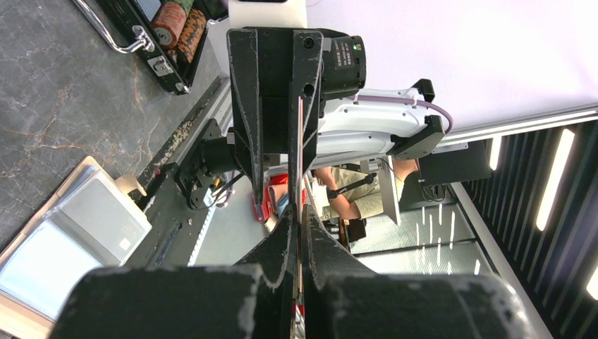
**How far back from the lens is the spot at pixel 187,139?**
Around 0.513 metres.

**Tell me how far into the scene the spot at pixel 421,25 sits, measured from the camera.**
Around 0.683 metres.

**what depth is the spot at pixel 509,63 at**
Around 0.731 metres.

